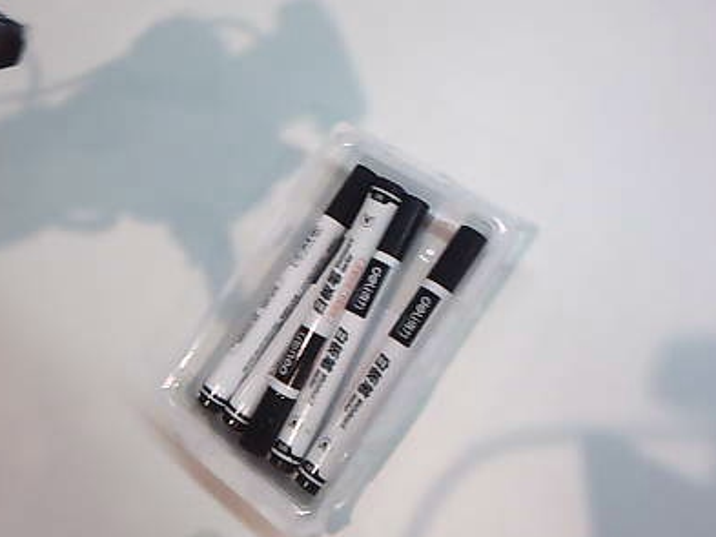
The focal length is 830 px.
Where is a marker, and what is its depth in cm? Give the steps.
Location: (350, 417)
Opposite edges: (306, 488), (472, 229)
Apparent size = √((472 - 306)² + (488 - 229)²) = 308 px
Physical size ≈ 14.2 cm
Depth = focal length · physical size / apparent size = 830 · 14.2 / 308 = 38.3 cm
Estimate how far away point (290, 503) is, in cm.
38.9
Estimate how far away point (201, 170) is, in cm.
46.2
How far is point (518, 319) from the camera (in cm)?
38.6
